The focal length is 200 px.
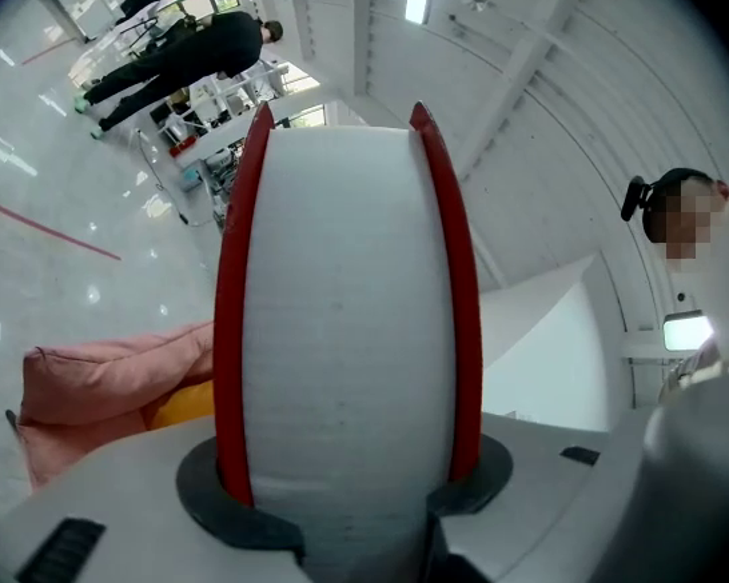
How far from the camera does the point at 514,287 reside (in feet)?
6.002

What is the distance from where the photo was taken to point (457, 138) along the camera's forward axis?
173.1 centimetres

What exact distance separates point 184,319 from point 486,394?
6.502ft

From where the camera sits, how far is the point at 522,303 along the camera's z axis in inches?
50.10

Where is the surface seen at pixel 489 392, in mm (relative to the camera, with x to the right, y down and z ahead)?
(566, 445, 781)

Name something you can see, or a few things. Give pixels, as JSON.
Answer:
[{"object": "book", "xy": [345, 331]}]

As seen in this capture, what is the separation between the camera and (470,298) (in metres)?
0.073

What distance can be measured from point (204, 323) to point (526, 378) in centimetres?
133.0

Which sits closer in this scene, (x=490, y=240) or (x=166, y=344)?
(x=166, y=344)

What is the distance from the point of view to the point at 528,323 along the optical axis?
94.1 centimetres

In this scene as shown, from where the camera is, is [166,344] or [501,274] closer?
[166,344]

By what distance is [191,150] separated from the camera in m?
1.926

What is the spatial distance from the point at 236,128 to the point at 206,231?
5.514ft

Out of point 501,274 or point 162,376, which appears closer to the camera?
point 162,376

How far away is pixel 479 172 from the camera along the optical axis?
175.8 centimetres

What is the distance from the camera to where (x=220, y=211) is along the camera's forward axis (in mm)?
2101

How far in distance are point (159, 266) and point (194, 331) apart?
134.7cm

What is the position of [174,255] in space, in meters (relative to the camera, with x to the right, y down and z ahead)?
(-1.665, -0.342, 1.342)
